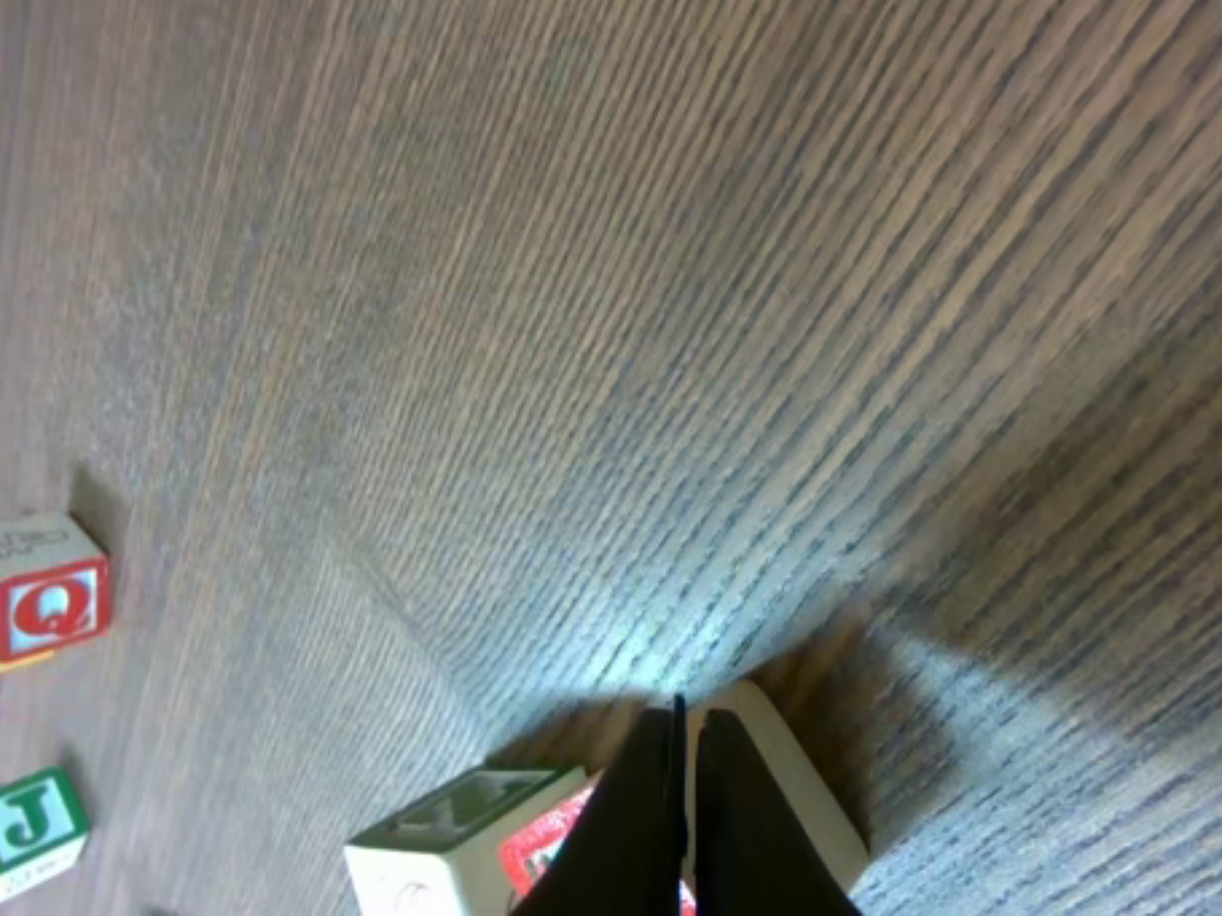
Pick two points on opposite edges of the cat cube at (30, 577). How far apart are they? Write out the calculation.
Physical span ≈ 3.9 cm
Edge pixels: (18, 521), (46, 650)
Span in the image = √((46 − 18)² + (650 − 521)²) = 132 px
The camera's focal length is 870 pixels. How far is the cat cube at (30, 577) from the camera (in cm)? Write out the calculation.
Distance = focal length × physical span / span in the image = 870 × 3.9 / 132 = 25.7 cm
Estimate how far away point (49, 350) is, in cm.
26.0
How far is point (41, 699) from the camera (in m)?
0.320
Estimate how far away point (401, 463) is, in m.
0.165
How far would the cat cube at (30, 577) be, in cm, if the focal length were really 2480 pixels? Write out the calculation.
Distance = focal length × physical span / span in the image = 2480 × 3.9 / 132 = 73.3 cm
